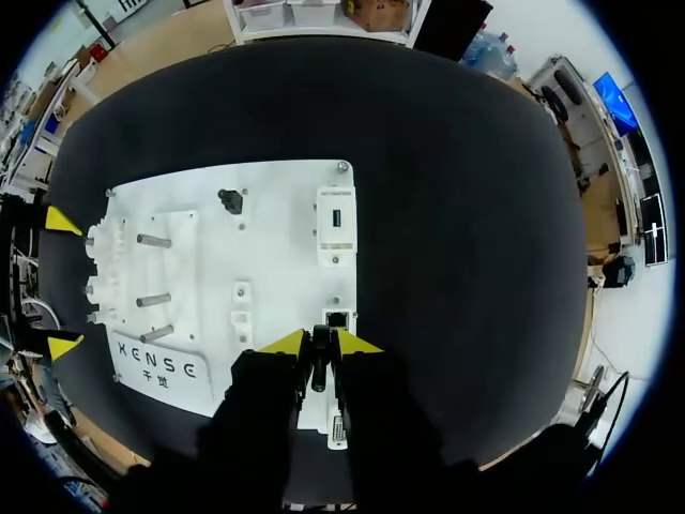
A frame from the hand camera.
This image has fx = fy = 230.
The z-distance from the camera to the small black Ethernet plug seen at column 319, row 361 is 9.6 cm.
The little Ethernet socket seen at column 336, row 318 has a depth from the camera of 15.5 cm.
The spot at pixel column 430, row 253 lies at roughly 18.5 cm from the camera.
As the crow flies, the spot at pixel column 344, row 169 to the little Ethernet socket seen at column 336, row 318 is 11.7 cm.
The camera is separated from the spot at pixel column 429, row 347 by 17.7 cm.
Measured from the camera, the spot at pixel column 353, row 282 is 17.4 cm away.
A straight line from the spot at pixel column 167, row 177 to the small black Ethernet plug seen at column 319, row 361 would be 22.2 cm long.
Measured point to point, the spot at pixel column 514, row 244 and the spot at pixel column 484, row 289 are 6.9 cm apart.
